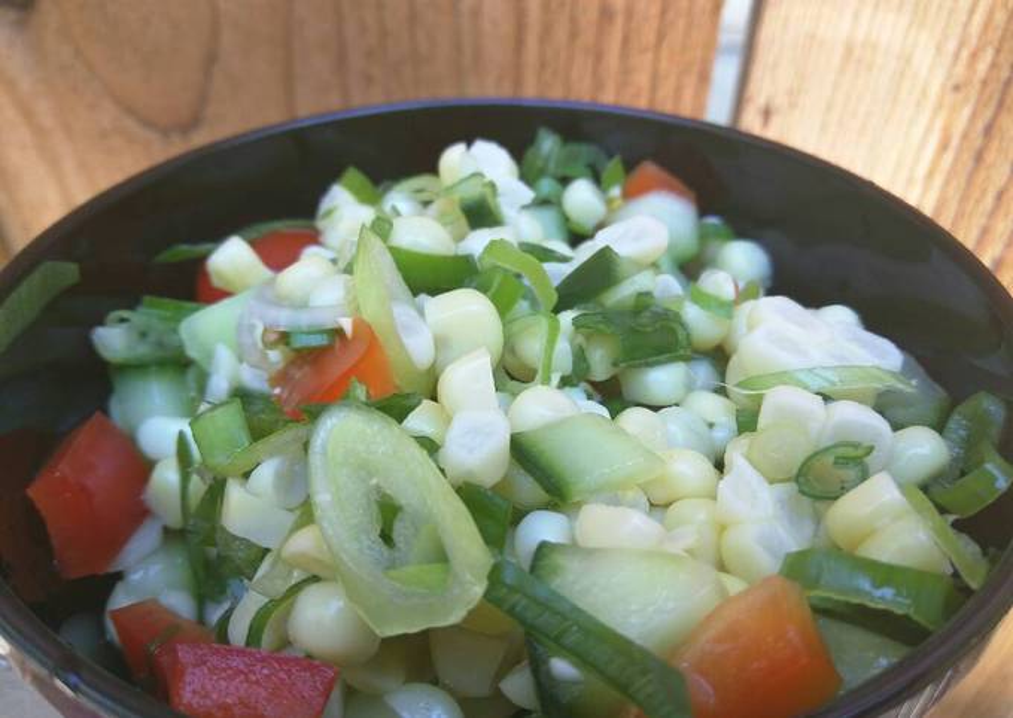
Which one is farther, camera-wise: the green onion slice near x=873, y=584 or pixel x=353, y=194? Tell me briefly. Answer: Pixel x=353, y=194 lies farther out.
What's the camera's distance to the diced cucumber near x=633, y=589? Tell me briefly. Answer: It's roughly 15.1 cm from the lens.
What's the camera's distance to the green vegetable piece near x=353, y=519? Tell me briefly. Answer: 15.5 cm from the camera.
